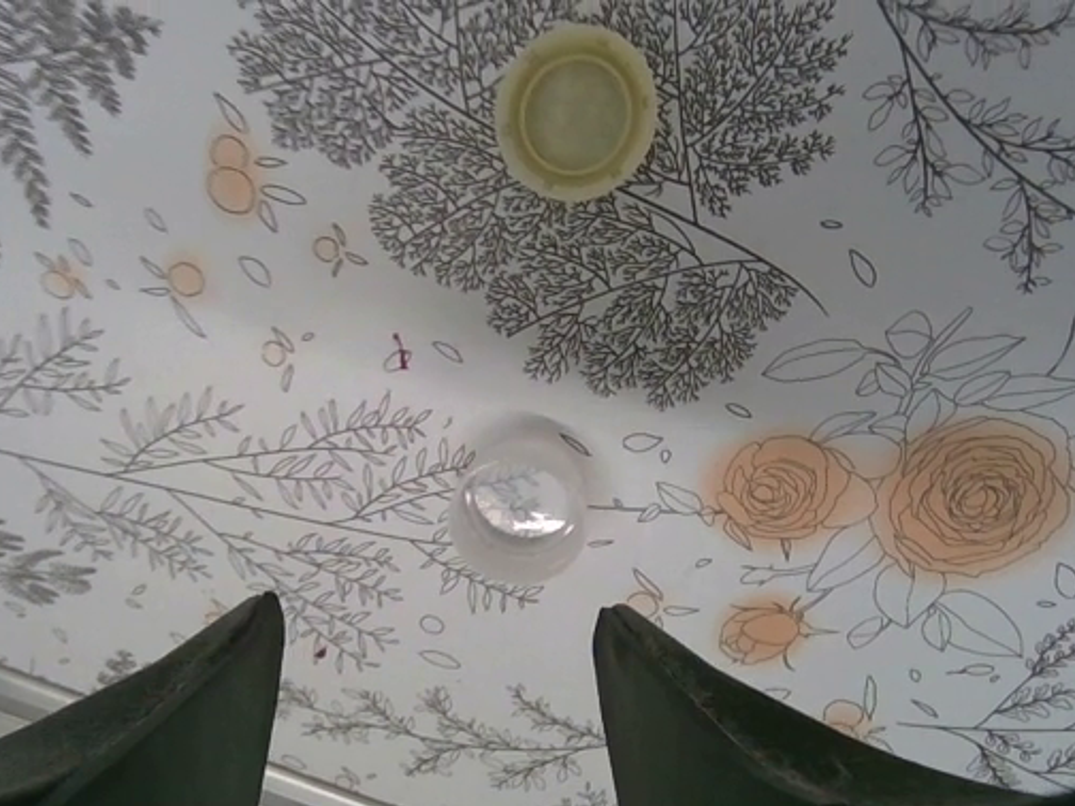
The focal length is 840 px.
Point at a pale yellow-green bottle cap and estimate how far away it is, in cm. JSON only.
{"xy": [576, 94], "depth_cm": 16.5}
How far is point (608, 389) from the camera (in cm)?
19.0
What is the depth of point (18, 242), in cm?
20.1
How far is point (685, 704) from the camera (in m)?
0.095
